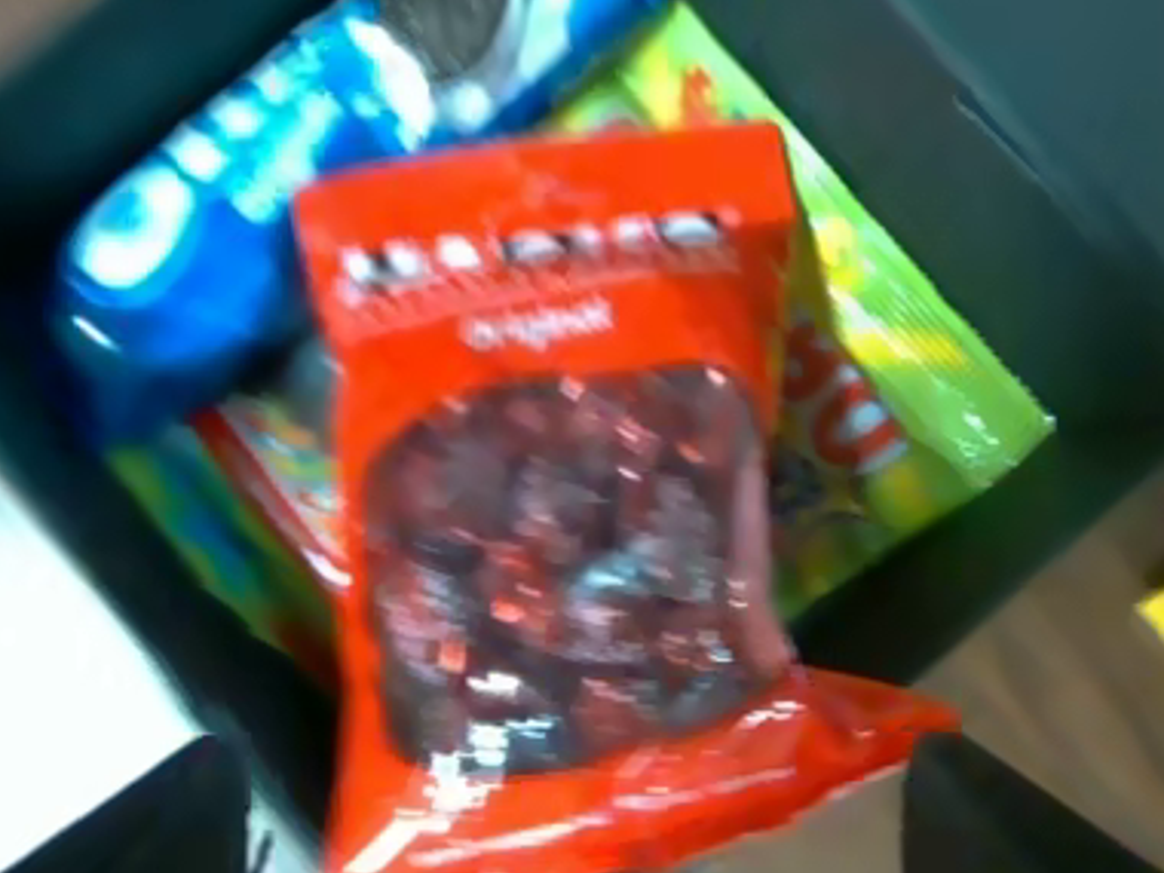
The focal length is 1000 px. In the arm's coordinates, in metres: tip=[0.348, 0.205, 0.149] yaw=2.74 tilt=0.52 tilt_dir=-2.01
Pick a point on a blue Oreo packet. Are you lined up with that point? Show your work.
Blue Oreo packet: pixel (436, 62)
Where the gripper would land: (553, 713)
Error right in the picture: about -0.026 m
Error up in the picture: about 0.130 m
Picture right, in the arm's axes = (cos(yaw), sin(yaw)) = (cos(2.74), sin(2.74)) = (-0.920, 0.391)
Picture up, in the arm's axes = (-sin(yaw), cos(yaw)) = (-0.391, -0.920)
Move = error right * picture right + error up * picture up = -0.026 * (-0.920, 0.391) + 0.130 * (-0.391, -0.920) = (-0.027, -0.130) m
Target = tip + move = (0.348, 0.205) + (-0.027, -0.130) = (0.321, 0.075) m
Length of the move = sqrt((-0.027)^2 + (-0.130)^2) = 0.133 m
Lined up (within 0.02 m)? 0.133 >= 0.02, so no
